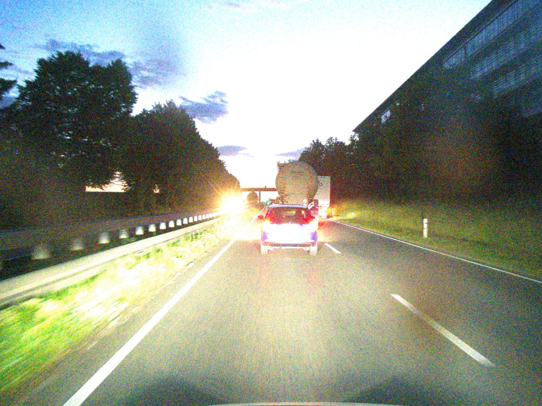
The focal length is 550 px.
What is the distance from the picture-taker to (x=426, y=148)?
48548 mm

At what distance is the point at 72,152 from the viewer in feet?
150

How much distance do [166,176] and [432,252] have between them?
6316 centimetres

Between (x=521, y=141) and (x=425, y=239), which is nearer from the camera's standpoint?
(x=425, y=239)

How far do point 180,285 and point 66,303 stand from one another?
375cm

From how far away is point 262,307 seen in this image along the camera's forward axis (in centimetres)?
802

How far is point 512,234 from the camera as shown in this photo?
1915cm

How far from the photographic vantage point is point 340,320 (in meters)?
7.19

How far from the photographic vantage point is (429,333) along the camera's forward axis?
6443mm

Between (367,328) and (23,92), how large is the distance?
44843 millimetres

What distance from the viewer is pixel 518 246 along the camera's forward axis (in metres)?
18.3

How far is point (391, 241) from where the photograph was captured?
23033 millimetres

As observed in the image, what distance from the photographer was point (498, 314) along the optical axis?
7747 millimetres

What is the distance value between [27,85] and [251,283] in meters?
42.3

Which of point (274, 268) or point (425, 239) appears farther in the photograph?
point (425, 239)

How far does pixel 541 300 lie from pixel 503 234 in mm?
11866

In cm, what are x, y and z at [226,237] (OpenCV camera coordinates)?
(-186, 137, 2307)

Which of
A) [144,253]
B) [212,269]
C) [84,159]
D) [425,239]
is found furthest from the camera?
[84,159]

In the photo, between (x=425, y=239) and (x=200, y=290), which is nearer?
(x=200, y=290)

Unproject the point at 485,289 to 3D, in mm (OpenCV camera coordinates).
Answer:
(3921, 1512, 9901)

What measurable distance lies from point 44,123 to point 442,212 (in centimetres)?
3233

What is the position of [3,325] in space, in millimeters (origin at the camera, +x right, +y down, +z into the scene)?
(-2312, 1012, 4795)

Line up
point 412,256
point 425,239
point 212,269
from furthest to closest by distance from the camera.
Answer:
point 425,239 → point 412,256 → point 212,269
